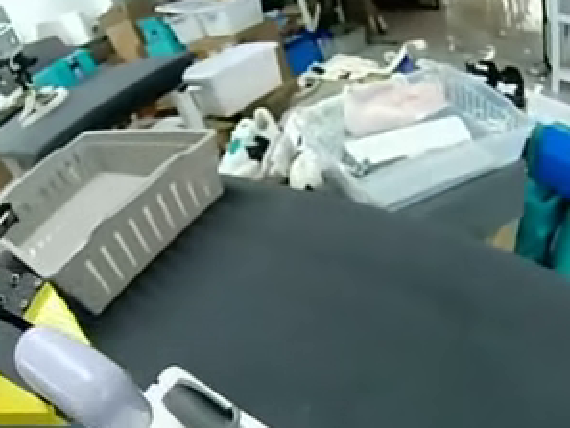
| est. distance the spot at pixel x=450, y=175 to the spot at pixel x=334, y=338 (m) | 0.40 |
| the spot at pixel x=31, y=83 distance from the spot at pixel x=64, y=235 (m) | 1.20 |
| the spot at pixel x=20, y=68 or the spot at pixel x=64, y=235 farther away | spot at pixel x=20, y=68 |
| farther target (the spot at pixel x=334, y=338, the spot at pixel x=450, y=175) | spot at pixel x=450, y=175 |
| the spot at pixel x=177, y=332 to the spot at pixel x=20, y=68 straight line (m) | 1.45 |
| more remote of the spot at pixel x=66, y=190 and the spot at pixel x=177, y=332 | spot at pixel x=66, y=190 |
